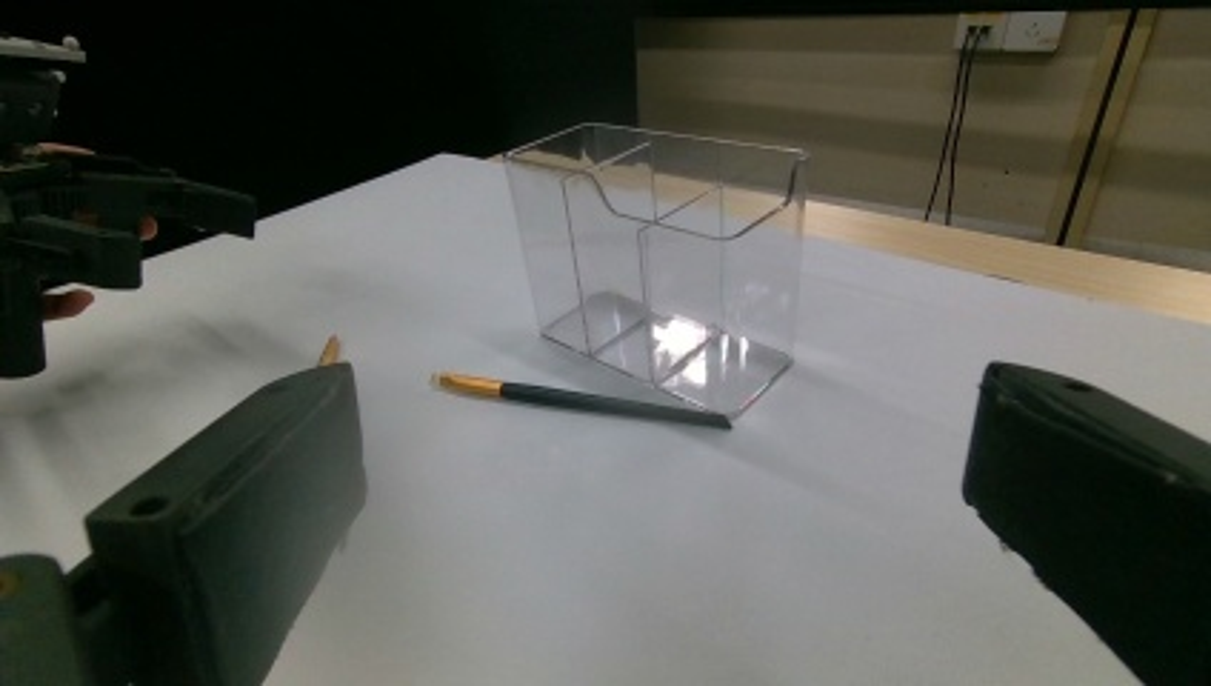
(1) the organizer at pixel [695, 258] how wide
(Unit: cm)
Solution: My estimate is 13.3 centimetres.
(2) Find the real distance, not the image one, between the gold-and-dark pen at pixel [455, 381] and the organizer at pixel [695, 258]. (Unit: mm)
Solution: About 138 millimetres, straight-line.
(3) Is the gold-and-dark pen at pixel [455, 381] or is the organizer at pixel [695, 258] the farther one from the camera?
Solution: The gold-and-dark pen, I'd say.
